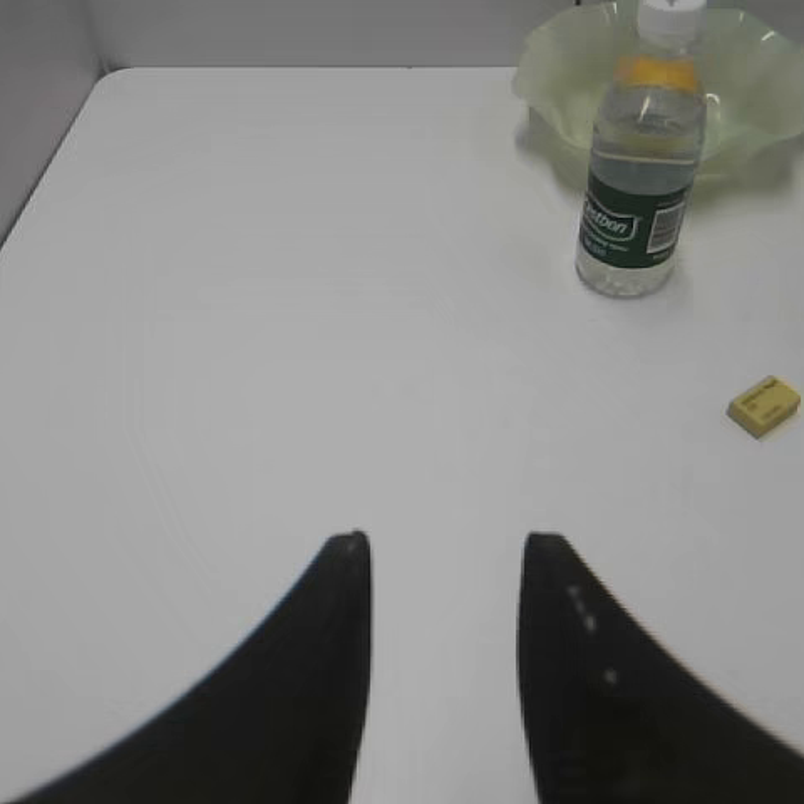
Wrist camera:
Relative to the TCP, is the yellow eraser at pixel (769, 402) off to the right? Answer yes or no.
yes
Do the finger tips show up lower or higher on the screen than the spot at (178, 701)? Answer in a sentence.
In the photo, the finger tips appear higher than the spot at (178, 701).
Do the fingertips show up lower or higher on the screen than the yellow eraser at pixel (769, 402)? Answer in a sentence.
In the photo, the fingertips appear lower than the yellow eraser at pixel (769, 402).
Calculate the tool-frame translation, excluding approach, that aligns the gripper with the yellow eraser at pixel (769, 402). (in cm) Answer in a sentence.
Aligning the claw with the yellow eraser at pixel (769, 402) in the end effector's frame takes 17.5 centimetres to the right and 9.7 centimetres down.
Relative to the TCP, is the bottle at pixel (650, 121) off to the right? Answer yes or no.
yes
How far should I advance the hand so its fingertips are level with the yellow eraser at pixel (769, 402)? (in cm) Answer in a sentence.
Along the gripper's pointing direction, the yellow eraser at pixel (769, 402) lies ahead of the fingertips by 29.7 centimetres.
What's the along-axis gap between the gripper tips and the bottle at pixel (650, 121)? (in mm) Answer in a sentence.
Along where the gripper points, the separation between its tips and the bottle at pixel (650, 121) is 340 millimetres.
